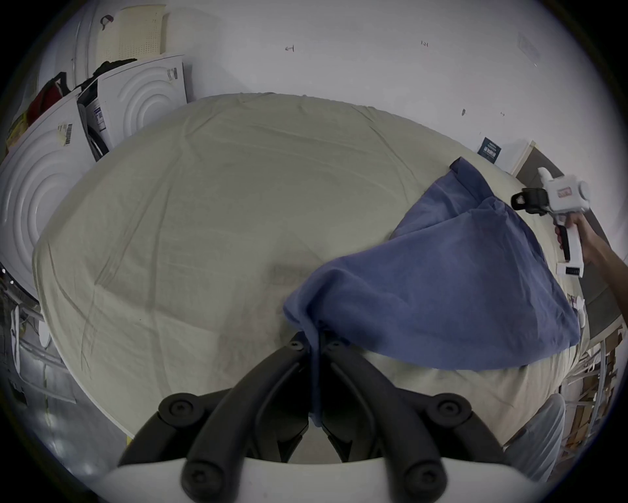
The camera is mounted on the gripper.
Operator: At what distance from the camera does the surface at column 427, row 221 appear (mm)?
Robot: In camera coordinates, the surface at column 427, row 221 has a depth of 203 mm.
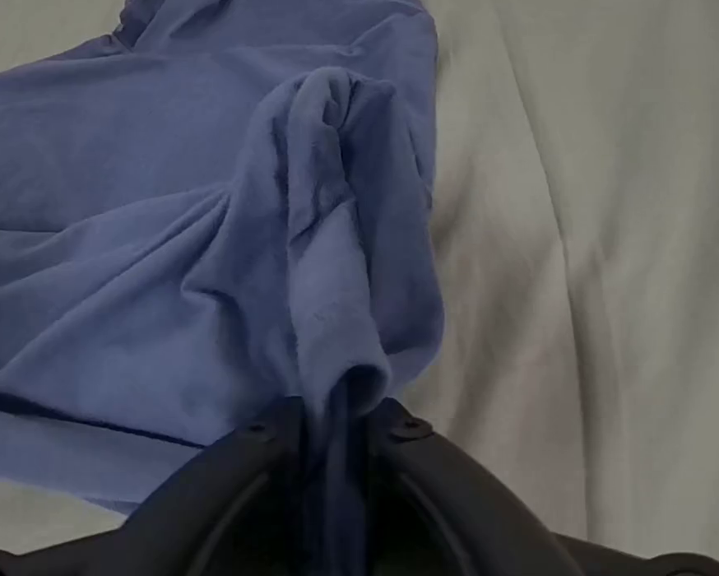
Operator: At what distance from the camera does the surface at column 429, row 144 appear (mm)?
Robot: In camera coordinates, the surface at column 429, row 144 has a depth of 196 mm.
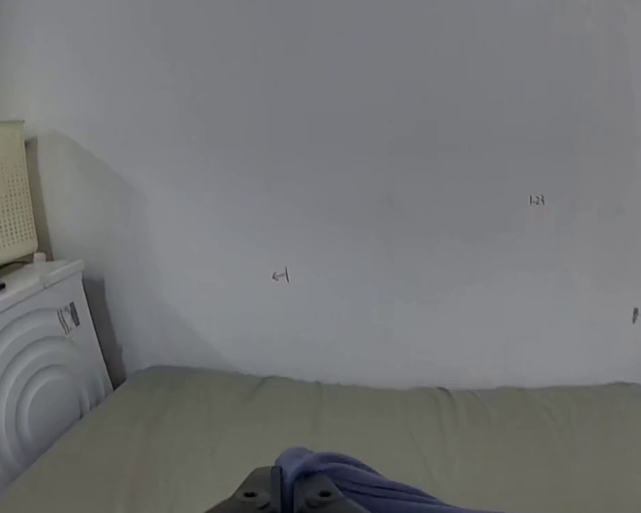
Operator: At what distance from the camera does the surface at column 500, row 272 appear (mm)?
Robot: In camera coordinates, the surface at column 500, row 272 has a depth of 904 mm.
